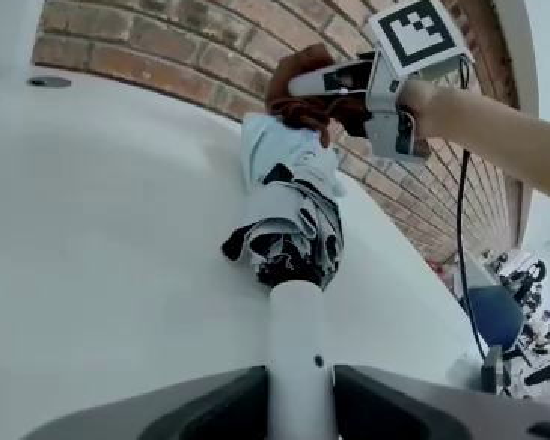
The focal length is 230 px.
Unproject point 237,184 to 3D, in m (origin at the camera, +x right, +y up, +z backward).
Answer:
(-0.046, 0.044, -0.280)

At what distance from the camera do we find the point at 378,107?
0.205 metres

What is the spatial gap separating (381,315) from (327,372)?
0.517 ft

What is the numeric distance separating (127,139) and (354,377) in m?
0.303

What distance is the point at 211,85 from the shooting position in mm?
424

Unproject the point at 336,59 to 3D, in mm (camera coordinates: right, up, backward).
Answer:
(126, 359, -449)

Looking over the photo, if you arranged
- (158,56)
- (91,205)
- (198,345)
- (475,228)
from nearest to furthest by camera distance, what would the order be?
(198,345)
(91,205)
(158,56)
(475,228)

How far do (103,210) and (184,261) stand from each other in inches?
2.94

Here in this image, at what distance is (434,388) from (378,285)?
22.1 cm

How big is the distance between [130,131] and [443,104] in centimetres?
34.6

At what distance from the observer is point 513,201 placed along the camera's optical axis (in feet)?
4.476

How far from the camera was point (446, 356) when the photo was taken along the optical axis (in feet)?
0.708

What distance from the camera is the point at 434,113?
7.60 inches

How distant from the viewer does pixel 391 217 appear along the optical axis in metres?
0.924

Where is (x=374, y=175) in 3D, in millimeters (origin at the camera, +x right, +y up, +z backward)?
(330, 157, -724)

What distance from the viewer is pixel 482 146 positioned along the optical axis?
17.6 cm

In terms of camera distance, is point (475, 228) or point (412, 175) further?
point (475, 228)

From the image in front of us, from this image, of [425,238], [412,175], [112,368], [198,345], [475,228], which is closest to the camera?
[112,368]

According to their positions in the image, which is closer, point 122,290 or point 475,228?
point 122,290

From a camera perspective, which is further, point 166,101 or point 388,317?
point 166,101

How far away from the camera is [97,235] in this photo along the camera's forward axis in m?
0.137

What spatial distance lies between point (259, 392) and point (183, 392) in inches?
1.43

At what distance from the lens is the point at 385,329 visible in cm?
20.5
